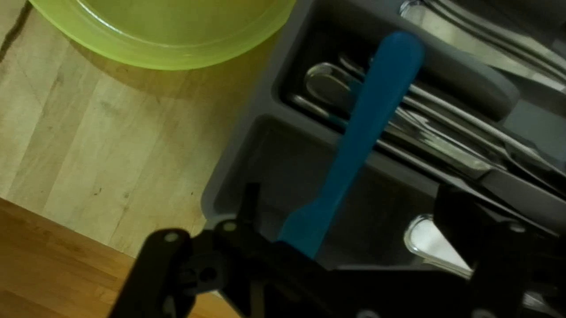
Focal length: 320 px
Q1. Given the surface at (26, 182) and the grey cutlery tray @ (242, 139), return the one closer to the camera. Tell me briefly.
A1. The grey cutlery tray @ (242, 139), I think.

Q2. Next: the surface at (220, 270) or the blue plastic knife @ (367, 115), which is closer to the camera? Tell me briefly.
A2. It looks like the surface at (220, 270) is nearer.

Q3. camera to the surface at (102, 180) longer than camera to the surface at (62, 229)?
A3. Nope

Q4. Give me the direct distance from the grey cutlery tray @ (242, 139) to the surface at (515, 28). Use centimetres. Tell me briefly.
A4. It's about 16.9 centimeters.

